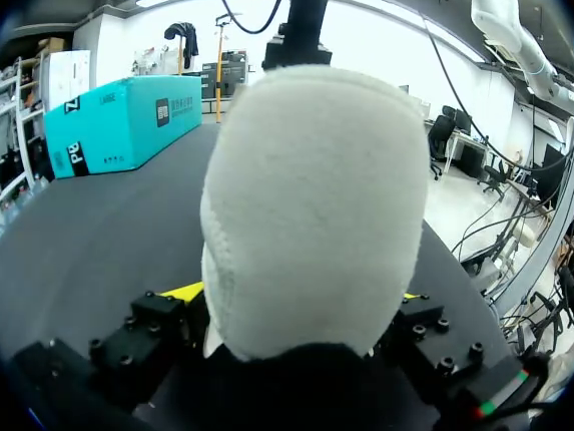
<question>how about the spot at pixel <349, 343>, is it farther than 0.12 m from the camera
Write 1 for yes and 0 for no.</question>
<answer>0</answer>
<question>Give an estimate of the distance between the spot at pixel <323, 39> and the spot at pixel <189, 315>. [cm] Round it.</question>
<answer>Around 330 cm, point to point.</answer>
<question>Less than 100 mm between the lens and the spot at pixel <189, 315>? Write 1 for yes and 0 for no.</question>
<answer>1</answer>
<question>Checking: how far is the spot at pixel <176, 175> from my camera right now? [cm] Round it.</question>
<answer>It's about 27 cm away.</answer>
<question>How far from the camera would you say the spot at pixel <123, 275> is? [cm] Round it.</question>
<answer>That's 12 cm.</answer>
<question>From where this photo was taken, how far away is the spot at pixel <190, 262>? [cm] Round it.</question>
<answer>About 15 cm from the camera.</answer>
